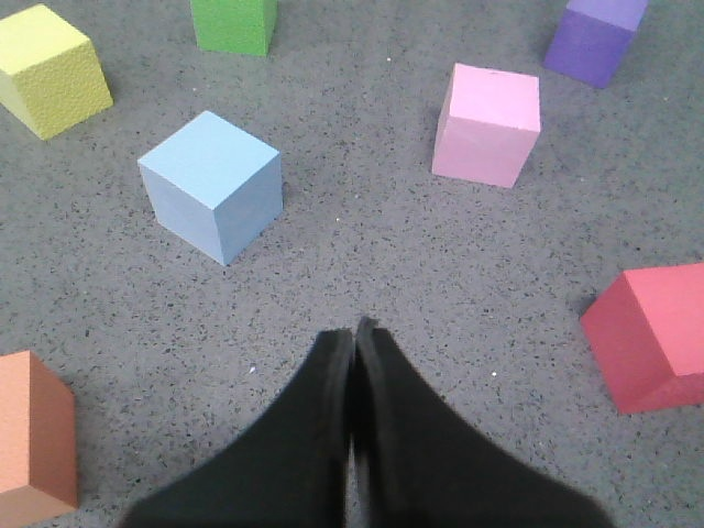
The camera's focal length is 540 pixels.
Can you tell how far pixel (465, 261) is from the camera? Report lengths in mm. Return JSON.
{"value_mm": 368}
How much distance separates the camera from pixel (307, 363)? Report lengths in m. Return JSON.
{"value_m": 0.101}
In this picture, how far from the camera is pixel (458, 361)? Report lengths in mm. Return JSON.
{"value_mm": 325}
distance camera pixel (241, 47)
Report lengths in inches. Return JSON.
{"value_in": 18.6}
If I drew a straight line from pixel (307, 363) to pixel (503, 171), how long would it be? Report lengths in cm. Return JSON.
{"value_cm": 32.7}
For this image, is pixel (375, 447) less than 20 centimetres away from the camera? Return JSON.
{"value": true}
